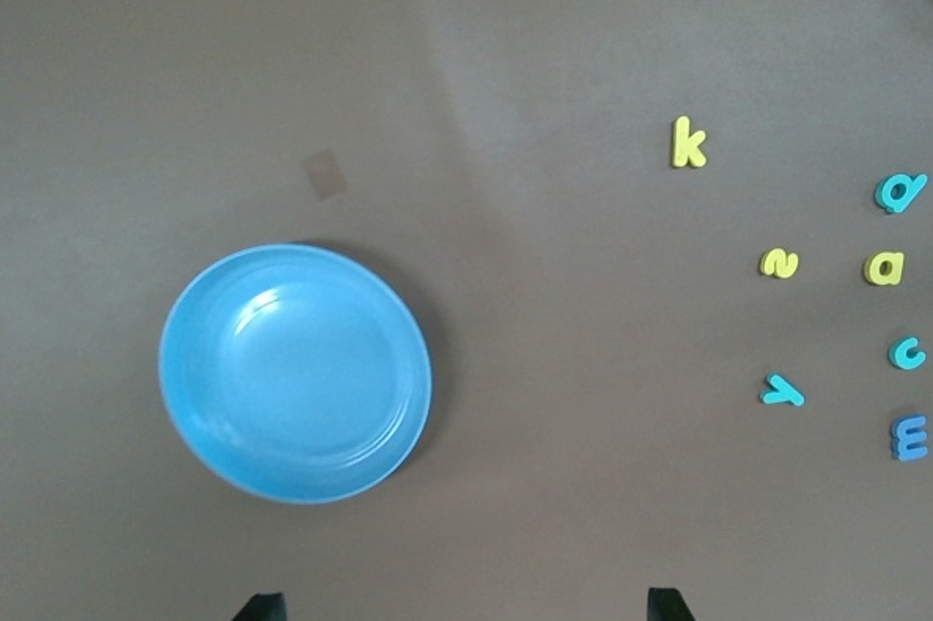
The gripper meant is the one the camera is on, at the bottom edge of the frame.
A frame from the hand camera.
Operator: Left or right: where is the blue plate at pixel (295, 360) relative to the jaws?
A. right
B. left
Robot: B.
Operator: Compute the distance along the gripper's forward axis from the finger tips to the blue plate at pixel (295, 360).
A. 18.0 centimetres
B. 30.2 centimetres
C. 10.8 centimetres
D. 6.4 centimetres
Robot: B.
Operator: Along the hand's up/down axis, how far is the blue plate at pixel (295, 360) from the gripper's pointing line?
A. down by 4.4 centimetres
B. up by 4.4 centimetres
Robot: B.
